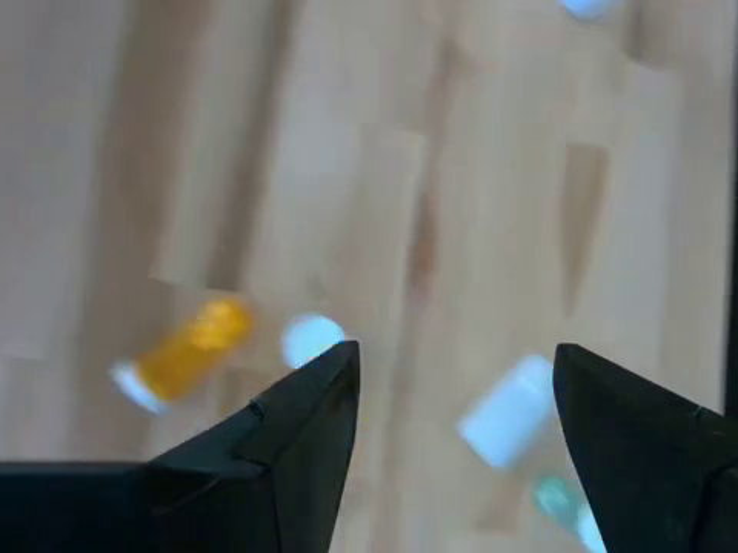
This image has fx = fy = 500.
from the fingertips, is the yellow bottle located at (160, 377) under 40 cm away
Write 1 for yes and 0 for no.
1
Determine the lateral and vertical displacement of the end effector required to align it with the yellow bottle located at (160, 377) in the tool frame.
left: 13.9 cm, down: 7.3 cm
